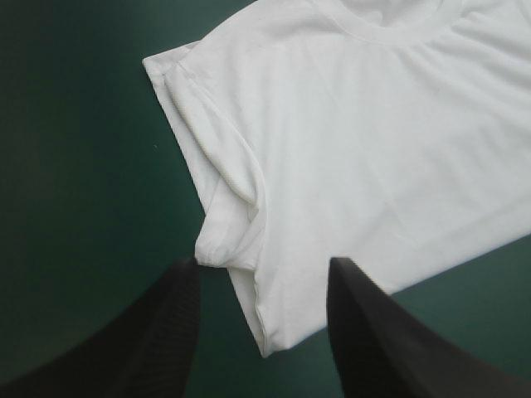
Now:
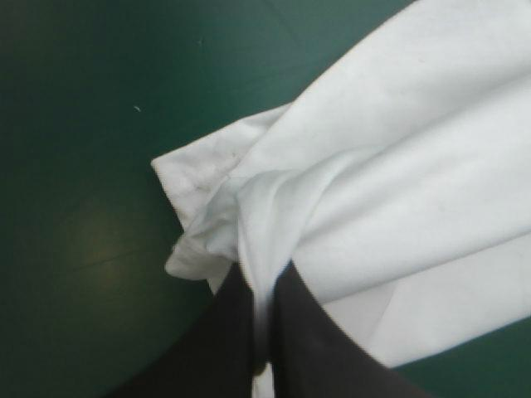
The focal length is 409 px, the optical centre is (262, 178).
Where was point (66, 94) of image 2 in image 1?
[118, 145]
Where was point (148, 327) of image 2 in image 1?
[159, 258]
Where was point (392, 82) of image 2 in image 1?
[271, 121]
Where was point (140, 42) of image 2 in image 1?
[154, 119]
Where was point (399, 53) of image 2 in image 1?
[273, 109]
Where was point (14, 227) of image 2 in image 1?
[89, 211]
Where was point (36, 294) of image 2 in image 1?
[98, 245]
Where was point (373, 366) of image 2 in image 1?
on the gripper
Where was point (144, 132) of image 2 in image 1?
[156, 157]
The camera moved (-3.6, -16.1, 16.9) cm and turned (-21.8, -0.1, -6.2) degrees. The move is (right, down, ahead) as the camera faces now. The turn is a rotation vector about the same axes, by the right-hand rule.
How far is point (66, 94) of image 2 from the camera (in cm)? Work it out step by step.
Same point in image 1: (118, 145)
Lens distortion: small
Corrected for the turn = (118, 145) rotated by (21.8, 0.1, 6.2) degrees = (115, -43)
Disparity in y = -43 - 94 = -137 px
Pixels from centre = -43 - 178 = -221 px
Depth = (focal length × move down - pixels from centre × move ahead) / disparity = (409 × (-16.1) - (-221) × 16.9) / (-137) = (-6584.9 - (-3734.9)) / (-137) = -2850 / (-137) = 20.8 cm
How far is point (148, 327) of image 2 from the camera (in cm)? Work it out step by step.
Same point in image 1: (159, 258)
Lens distortion: small
Corrected for the turn = (159, 258) rotated by (21.8, 0.1, 6.2) degrees = (160, 89)
Disparity in y = 89 - 327 = -238 px
Pixels from centre = 89 - 178 = -89 px
Depth = (focal length × move down - pixels from centre × move ahead) / disparity = (409 × (-16.1) - (-89) × 16.9) / (-238) = (-6584.9 - (-1504.1)) / (-238) = -5080.8 / (-238) = 21.3 cm
